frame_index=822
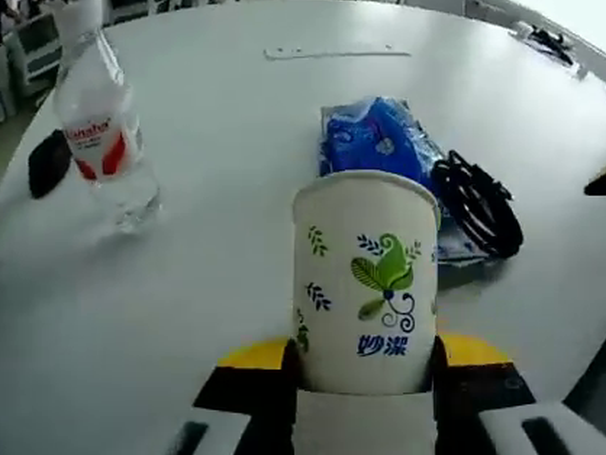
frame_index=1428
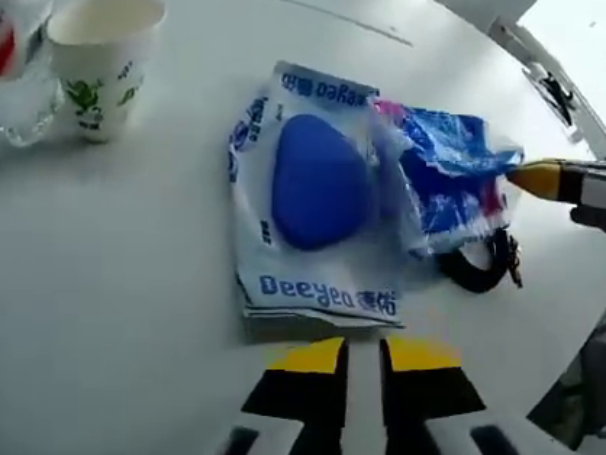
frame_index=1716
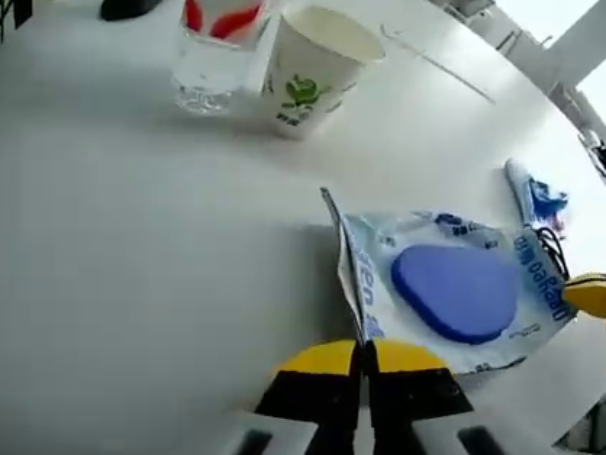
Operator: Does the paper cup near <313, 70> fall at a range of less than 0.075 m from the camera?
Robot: no
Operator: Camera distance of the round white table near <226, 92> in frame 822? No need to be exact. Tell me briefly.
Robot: It's roughly 0.37 m from the lens.
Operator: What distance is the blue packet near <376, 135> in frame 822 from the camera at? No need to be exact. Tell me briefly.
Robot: I'd say 0.27 m.
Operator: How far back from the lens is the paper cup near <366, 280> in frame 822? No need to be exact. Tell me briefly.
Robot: About 0.10 m from the camera.
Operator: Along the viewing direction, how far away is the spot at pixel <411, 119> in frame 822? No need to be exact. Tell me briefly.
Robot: Around 0.30 m.
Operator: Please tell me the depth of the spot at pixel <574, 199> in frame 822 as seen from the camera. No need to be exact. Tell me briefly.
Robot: 0.27 m or so.
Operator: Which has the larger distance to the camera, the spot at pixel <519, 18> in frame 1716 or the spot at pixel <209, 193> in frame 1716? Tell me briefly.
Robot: The more distant is the spot at pixel <519, 18> in frame 1716.
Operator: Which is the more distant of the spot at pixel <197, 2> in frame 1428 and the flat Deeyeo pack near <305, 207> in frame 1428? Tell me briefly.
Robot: The spot at pixel <197, 2> in frame 1428 lies farther out.
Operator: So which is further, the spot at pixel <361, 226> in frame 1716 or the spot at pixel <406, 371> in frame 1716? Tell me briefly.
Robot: The spot at pixel <361, 226> in frame 1716 is more distant.
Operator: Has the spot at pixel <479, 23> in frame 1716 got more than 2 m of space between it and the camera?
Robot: yes
